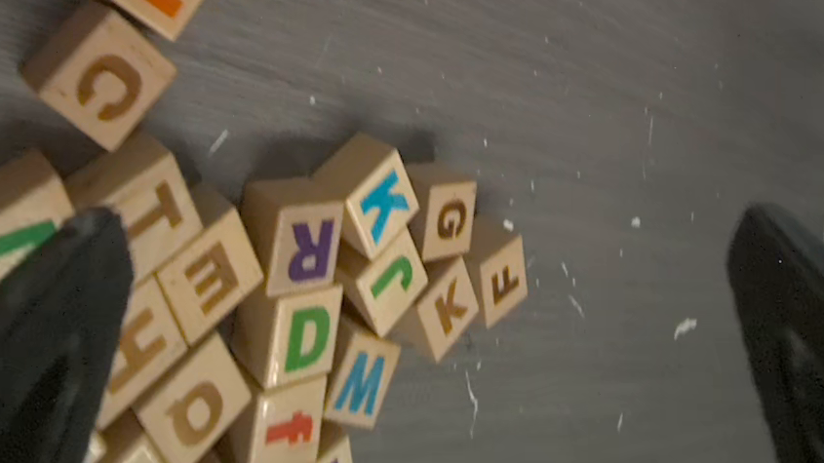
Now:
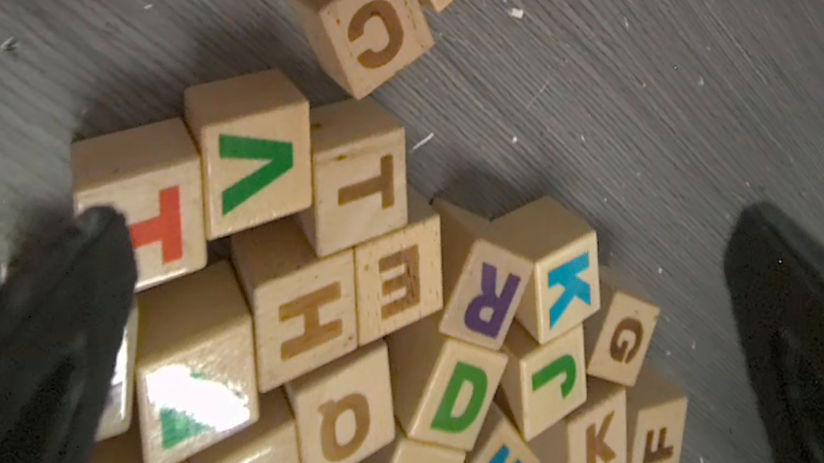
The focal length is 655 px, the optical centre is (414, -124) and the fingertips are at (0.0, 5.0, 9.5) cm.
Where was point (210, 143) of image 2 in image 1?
out of view
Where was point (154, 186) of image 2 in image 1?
out of view
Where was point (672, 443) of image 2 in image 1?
[516, 276]
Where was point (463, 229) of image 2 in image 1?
[268, 203]
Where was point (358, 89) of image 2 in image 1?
[108, 140]
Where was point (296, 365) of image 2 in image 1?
[130, 390]
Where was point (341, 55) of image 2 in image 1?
[78, 120]
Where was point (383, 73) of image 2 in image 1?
[131, 116]
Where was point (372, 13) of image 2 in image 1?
[99, 70]
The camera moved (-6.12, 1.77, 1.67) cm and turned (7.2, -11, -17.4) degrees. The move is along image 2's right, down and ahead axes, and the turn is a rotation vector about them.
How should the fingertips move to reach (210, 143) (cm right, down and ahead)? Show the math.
Match in image 1: out of view, so can't triangulate
Estimated depth ≈ 16.8 cm
Right of the camera ≈ -5.3 cm
Down from the camera ≈ 6.4 cm
Offset = (right, down, depth) − fingertips = (-5.3, 6.4, 16.8) − (0.0, 5.0, 9.5) = (-5.3, 1.4, 7.3) cm
Between the fingers? no
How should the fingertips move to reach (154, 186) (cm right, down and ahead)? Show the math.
Match in image 1: out of view, so can't triangulate
Estimated depth ≈ 16.2 cm
Right of the camera ≈ -6.5 cm
Down from the camera ≈ 7.2 cm
Offset = (right, down, depth) − fingertips = (-6.5, 7.2, 16.2) − (0.0, 5.0, 9.5) = (-6.5, 2.2, 6.7) cm
Between the fingers? no
